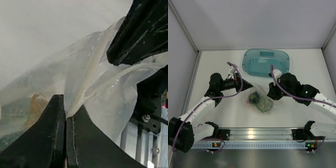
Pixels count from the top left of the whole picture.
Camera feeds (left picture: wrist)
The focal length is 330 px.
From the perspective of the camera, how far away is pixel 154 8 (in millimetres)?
219

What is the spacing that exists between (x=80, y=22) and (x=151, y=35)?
0.386 m

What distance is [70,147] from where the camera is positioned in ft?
0.297

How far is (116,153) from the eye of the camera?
88 mm

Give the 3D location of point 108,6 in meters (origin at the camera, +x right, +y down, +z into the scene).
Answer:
(0.051, -0.164, 0.692)

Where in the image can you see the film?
(80, 79)

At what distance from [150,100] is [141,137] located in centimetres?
7.0

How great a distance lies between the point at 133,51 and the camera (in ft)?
0.774

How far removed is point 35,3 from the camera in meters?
0.559

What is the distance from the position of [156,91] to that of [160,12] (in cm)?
36.5

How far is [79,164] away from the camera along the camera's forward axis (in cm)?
7.8

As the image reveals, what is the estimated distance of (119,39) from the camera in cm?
23.2

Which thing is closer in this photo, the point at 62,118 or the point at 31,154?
the point at 31,154

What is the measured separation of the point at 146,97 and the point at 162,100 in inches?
2.10

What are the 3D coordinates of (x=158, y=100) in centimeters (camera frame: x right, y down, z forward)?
(12.8, 2.8, 58.5)

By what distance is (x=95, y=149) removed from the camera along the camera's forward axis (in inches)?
3.50
